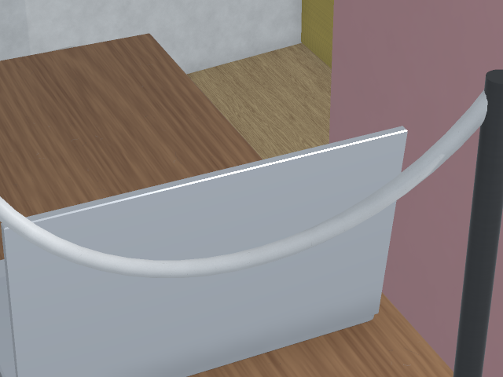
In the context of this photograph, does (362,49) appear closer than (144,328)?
No

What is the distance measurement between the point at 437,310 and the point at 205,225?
32.52 inches

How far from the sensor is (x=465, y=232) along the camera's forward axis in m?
1.626

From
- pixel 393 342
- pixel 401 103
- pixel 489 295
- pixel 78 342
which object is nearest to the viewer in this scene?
pixel 489 295

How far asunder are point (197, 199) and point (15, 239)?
0.148 meters

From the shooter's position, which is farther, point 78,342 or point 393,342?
point 393,342

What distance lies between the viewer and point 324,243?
3.510 feet

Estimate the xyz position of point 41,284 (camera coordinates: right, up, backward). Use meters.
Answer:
(-0.163, -0.075, -0.955)

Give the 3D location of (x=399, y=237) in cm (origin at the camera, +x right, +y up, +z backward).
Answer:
(21.8, -7.2, -180.8)

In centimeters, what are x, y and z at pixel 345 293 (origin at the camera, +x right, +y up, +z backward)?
(8.6, -9.6, -112.3)

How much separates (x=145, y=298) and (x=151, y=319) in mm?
27

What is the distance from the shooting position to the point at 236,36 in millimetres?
3646

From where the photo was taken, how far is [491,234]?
2.479 ft

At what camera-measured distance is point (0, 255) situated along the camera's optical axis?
126.1cm

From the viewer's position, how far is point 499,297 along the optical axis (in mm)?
1583

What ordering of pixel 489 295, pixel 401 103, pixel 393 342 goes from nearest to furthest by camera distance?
pixel 489 295 < pixel 393 342 < pixel 401 103

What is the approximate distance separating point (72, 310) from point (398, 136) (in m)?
0.305

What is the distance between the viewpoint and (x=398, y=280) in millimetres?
1842

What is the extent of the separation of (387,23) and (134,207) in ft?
2.745

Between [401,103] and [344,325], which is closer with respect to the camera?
[344,325]

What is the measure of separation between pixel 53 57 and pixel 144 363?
2.296 feet

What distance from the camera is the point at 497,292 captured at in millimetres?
1584

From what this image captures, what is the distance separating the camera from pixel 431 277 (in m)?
1.742
